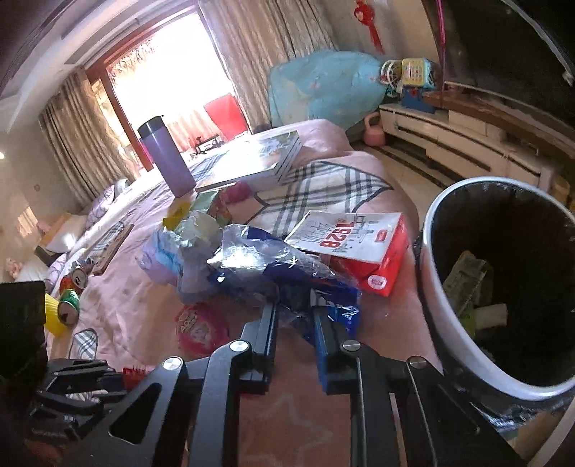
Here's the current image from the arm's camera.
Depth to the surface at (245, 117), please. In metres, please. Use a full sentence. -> In camera coordinates, the surface at (245, 117) has a depth of 1.813 m.
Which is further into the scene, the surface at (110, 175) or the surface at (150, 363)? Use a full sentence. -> Seen from the camera, of the surface at (110, 175) and the surface at (150, 363) the further one is the surface at (110, 175).
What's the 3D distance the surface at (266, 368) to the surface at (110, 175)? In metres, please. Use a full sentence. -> The direct distance between the surface at (266, 368) and the surface at (110, 175) works out to 2.503 m.
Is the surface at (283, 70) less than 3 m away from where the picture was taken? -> yep
